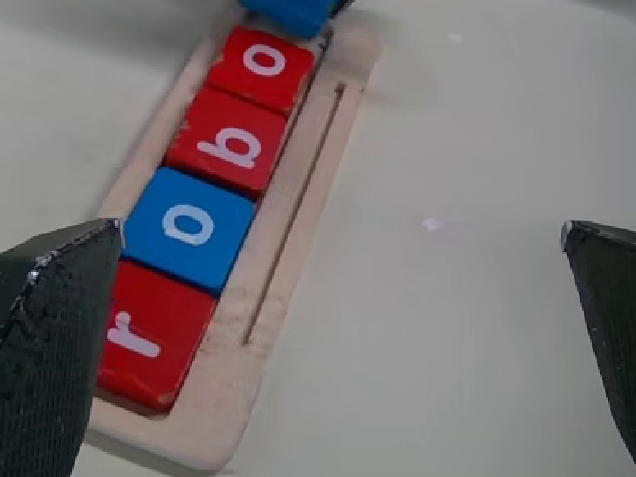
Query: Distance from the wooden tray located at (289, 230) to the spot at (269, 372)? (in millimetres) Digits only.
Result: 44
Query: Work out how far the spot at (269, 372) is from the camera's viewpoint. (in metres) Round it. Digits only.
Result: 0.18
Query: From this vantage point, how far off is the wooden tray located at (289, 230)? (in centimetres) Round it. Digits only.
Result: 20
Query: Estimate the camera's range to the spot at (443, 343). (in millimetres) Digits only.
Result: 193
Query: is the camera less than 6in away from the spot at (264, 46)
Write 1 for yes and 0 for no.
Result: 0
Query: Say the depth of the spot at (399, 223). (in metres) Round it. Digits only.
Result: 0.21
